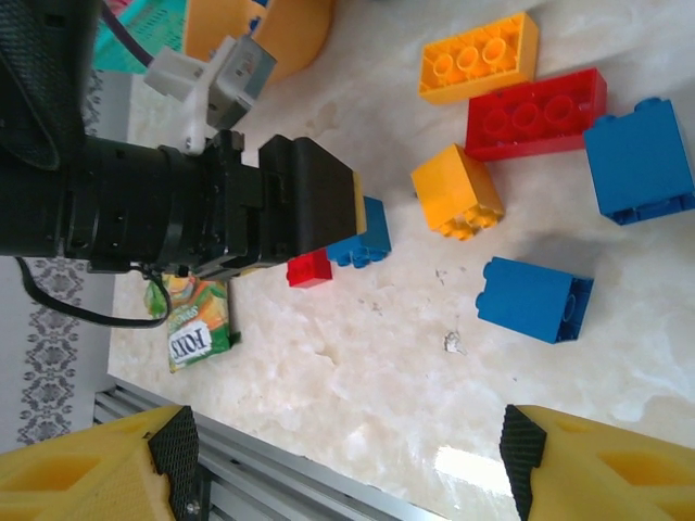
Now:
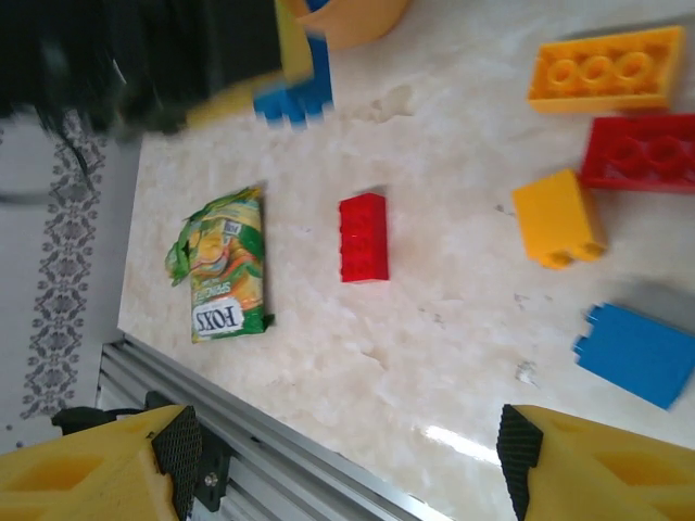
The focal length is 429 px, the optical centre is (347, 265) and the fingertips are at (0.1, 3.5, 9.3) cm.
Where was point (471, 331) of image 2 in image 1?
[404, 313]
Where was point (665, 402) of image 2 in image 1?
[551, 336]
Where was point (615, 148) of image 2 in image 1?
[489, 121]
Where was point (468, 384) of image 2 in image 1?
[406, 364]
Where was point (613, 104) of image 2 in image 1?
[486, 86]
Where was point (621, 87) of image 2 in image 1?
[488, 69]
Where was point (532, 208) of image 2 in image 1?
[428, 184]
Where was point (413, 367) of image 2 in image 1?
[359, 357]
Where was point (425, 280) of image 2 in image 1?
[361, 273]
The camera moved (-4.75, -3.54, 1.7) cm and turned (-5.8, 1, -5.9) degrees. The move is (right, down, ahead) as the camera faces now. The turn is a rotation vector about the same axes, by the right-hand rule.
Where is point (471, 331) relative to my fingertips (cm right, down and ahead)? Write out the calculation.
Match in image 1: (404, 313)
Lens distortion: small
Corrected for the turn = (404, 313) rotated by (5.8, -1, 5.9) degrees = (393, 275)
Parallax in x = 393 - 471 = -78 px
Pixels from centre = 393 - 347 = 46 px
Depth = (focal length × move right - pixels from centre × move ahead) / parallax = (429 × (-4.75) - 46 × 1.7) / (-78) = (-2037.75 - 78.2) / (-78) = -2115.95 / (-78) = 27.1 cm
Right of the camera = (x - centre x) × depth / focal length = (471 - 347) × 27.1 / 429 = 7.8 cm
Down from the camera = (y - centre y) × depth / focal length = (331 - 265) × 27.1 / 429 = 4.2 cm
From the fingertips = (right, down, depth) - fingertips = (7.8, 4.2, 27.1) - (0.1, 3.5, 9.3) = (7.7, 0.7, 17.8) cm
Between the fingers? no
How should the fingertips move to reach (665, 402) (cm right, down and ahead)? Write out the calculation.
Match in image 1: (551, 336)
Lens distortion: small
Corrected for the turn = (551, 336) rotated by (5.8, -1, 5.9) degrees = (533, 311)
Parallax in x = 533 - 665 = -132 px
Pixels from centre = 533 - 347 = 186 px
Depth = (focal length × move right - pixels from centre × move ahead) / parallax = (429 × (-4.75) - 186 × 1.7) / (-132) = (-2037.75 - 316.2) / (-132) = -2353.95 / (-132) = 17.8 cm
Right of the camera ≈ 13.4 cm
Down from the camera ≈ 5.8 cm
From the fingertips = (right, down, depth) - fingertips = (13.4, 5.8, 17.8) - (0.1, 3.5, 9.3) = (13.3, 2.3, 8.5) cm
Between the fingers? no
